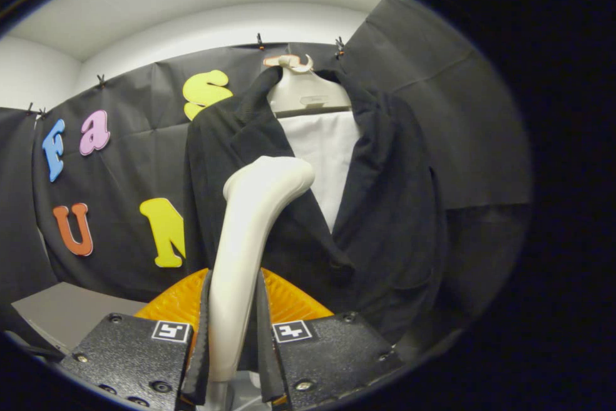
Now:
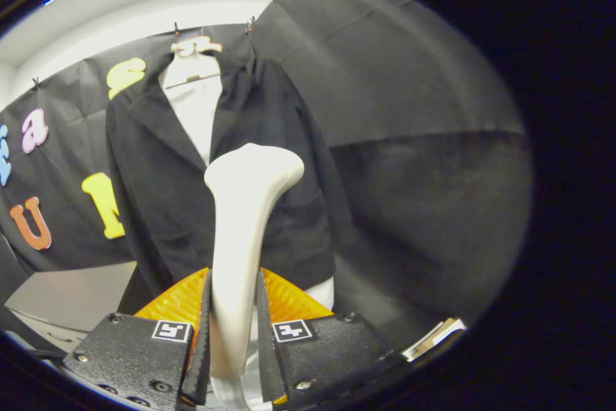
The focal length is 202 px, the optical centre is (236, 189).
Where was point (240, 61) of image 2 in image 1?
[371, 95]
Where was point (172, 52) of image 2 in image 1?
[278, 66]
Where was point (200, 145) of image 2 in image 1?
[328, 210]
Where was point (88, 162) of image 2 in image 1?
[151, 182]
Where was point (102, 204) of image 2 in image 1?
[159, 231]
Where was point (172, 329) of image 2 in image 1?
on the gripper
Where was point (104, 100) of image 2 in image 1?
[178, 114]
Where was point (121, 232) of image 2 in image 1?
[175, 263]
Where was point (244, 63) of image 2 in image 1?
[376, 98]
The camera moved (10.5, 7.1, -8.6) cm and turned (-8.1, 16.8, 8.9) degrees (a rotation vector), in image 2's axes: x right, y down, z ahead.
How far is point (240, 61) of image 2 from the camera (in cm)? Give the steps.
Match in image 1: (371, 95)
Lens distortion: too large to triangulate
Estimated depth: about 33.9 cm
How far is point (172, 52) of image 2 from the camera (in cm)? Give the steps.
Match in image 1: (278, 66)
Lens distortion: too large to triangulate
Estimated depth: about 34.2 cm
